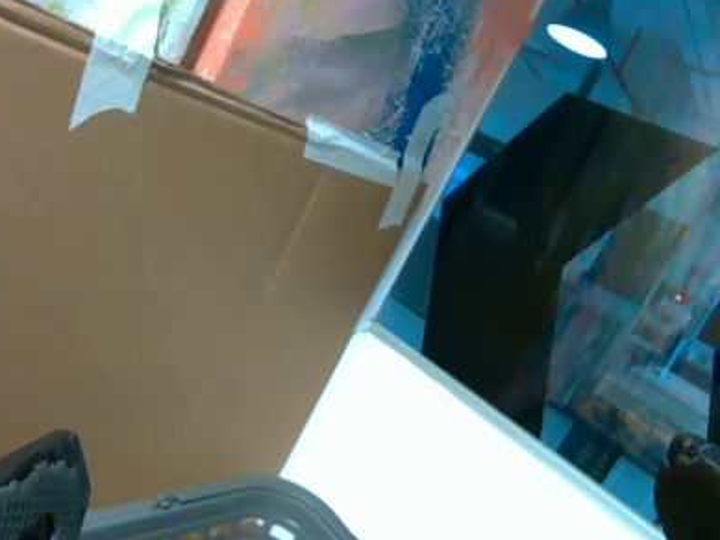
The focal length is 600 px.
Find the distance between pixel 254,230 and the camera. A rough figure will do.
Roughly 66 centimeters.
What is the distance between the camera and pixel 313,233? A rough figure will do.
Roughly 73 centimeters.
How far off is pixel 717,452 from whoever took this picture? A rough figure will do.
Roughly 8 centimeters.
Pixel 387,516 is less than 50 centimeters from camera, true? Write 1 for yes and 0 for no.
0
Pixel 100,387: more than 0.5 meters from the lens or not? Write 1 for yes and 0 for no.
1
